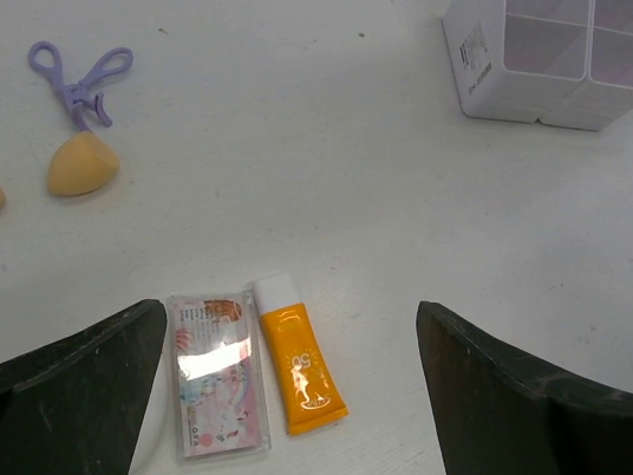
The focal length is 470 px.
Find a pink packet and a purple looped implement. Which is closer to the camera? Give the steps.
Pink packet: pixel (216, 376), depth ≈ 32.8 cm
Purple looped implement: pixel (76, 92), depth ≈ 38.0 cm
Comparison: 32.8 < 38.0
Closer: pink packet
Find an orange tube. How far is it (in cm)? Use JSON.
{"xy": [301, 366], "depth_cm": 34.1}
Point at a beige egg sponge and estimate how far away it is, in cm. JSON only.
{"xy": [82, 163], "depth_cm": 33.7}
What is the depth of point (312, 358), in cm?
34.5
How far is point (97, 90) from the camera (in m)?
0.400
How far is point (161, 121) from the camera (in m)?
0.403
